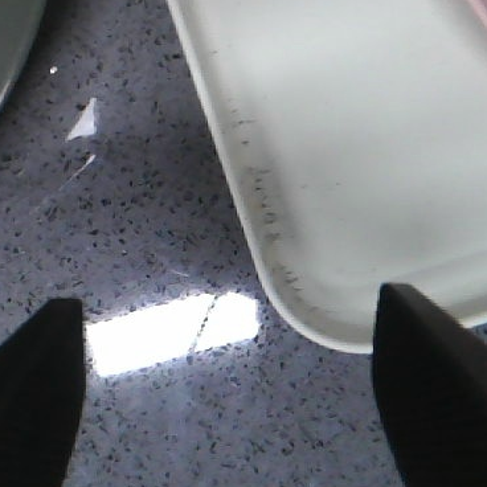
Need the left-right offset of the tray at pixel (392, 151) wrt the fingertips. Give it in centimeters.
5.8 centimeters right
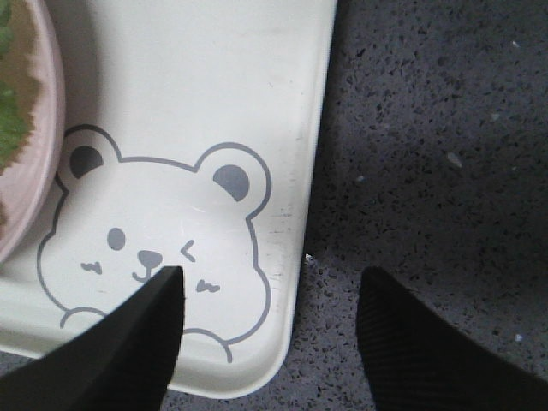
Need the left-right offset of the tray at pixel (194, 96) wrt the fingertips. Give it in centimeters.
3.2 centimeters left
